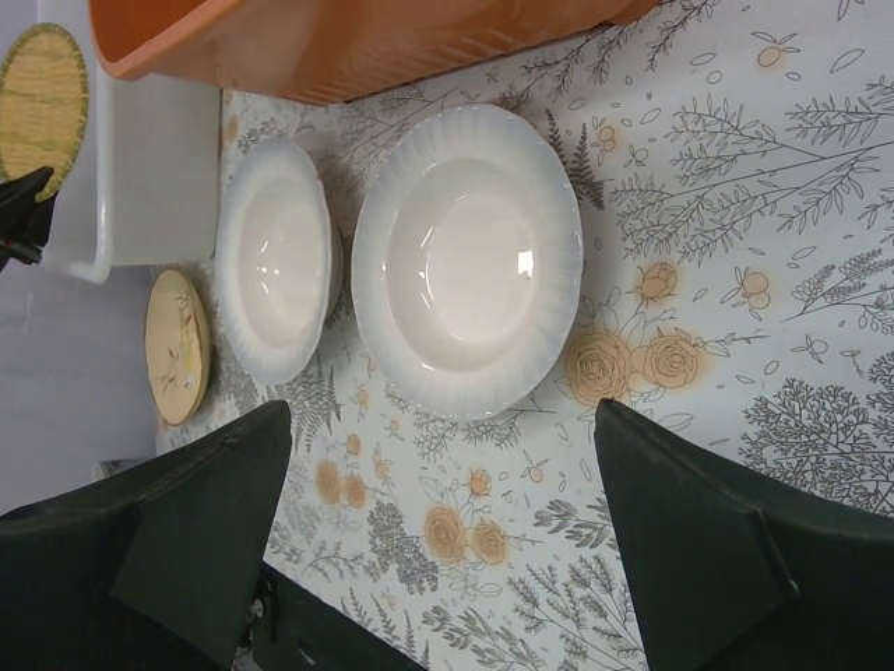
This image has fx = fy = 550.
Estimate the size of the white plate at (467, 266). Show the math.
True size: about 17.6 cm
Edges: (467, 106), (467, 418)
Size in the image = 418 - 106 = 312 px
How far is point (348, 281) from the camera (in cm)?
45.4
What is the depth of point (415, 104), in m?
0.390
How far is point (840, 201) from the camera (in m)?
0.218
